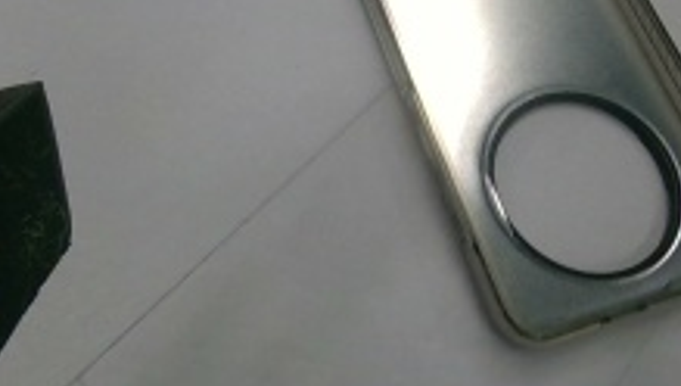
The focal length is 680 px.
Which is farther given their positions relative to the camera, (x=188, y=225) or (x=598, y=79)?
(x=598, y=79)

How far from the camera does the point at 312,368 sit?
6.15 inches

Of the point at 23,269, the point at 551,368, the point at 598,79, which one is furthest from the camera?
the point at 598,79

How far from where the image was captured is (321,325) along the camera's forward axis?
0.160m

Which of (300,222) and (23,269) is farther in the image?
(300,222)

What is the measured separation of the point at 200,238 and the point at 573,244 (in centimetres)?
9.4

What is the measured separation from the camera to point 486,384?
0.159 m

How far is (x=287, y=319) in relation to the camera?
0.523 feet

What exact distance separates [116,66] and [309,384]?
0.094 m

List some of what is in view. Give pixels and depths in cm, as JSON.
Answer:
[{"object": "case", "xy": [530, 73], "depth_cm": 18.9}]

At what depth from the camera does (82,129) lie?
0.169m

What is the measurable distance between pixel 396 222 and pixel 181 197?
0.175 feet

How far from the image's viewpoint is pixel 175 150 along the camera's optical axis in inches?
6.71

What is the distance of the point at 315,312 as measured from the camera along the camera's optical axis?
161 mm

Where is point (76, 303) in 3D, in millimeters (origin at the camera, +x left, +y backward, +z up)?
(60, -155, -25)

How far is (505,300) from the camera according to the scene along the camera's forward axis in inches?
6.34

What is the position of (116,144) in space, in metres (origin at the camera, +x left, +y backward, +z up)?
(0.056, -0.169, 0.012)
